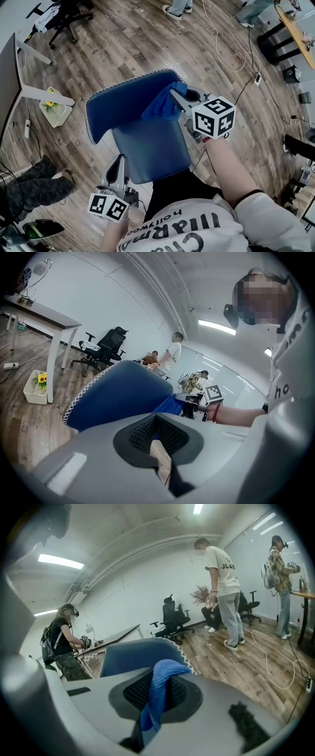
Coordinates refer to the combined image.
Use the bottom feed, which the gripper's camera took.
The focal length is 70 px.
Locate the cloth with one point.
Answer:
(165, 669)

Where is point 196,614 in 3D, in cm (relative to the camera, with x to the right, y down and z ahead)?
(126.7, -52.0, 229.5)

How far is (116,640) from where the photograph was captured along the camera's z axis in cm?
75.1

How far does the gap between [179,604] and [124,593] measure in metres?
2.02

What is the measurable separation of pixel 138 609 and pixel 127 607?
0.47 metres

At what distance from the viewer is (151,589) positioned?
7.541 ft

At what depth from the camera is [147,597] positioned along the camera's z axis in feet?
7.83

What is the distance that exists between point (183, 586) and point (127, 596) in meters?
1.98

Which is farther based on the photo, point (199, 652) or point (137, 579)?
point (137, 579)

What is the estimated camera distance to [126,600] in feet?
8.18

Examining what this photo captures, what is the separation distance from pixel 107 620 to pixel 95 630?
1.06 metres

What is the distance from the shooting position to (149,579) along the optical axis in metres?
2.20

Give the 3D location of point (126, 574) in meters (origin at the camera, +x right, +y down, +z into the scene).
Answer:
(-1.203, -2.053, 2.236)

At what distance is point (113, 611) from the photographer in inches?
105.24

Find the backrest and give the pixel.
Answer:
(132, 651)

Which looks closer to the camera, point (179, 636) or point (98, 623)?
point (179, 636)

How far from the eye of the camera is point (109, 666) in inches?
9.11

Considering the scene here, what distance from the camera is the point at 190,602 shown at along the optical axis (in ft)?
7.28

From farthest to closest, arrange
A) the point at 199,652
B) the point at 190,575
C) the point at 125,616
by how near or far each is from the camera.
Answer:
the point at 125,616, the point at 190,575, the point at 199,652
